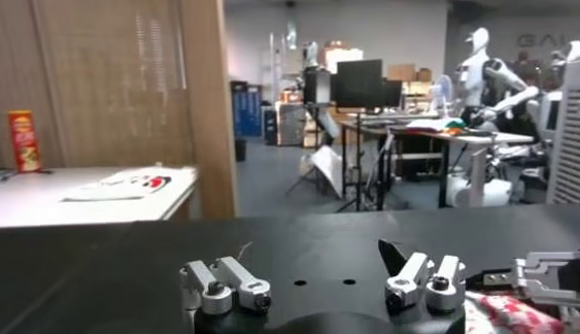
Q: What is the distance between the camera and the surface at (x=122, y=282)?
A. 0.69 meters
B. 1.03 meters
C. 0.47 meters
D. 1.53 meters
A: C
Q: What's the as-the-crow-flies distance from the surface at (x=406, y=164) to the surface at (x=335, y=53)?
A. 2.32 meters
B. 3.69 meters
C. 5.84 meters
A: B
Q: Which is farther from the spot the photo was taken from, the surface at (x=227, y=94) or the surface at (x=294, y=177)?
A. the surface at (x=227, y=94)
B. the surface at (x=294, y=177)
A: B
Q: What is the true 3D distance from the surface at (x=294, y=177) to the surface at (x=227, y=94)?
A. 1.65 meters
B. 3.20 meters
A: B
